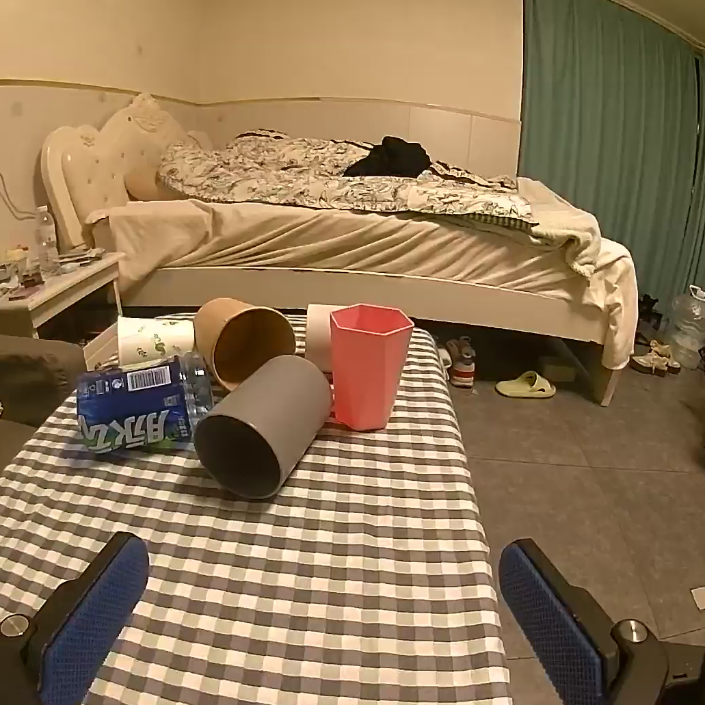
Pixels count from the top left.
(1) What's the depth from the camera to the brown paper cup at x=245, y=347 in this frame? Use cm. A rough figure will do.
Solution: 45 cm.
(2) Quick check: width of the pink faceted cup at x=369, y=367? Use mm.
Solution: 58 mm.
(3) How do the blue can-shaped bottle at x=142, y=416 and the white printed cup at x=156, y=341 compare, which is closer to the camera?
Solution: The blue can-shaped bottle.
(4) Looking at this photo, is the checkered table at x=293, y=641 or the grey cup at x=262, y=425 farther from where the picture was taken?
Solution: The grey cup.
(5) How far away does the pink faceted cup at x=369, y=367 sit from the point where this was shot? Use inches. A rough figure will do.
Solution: 13 in.
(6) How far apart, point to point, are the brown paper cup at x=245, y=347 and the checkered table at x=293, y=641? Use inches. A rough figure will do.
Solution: 13 in.
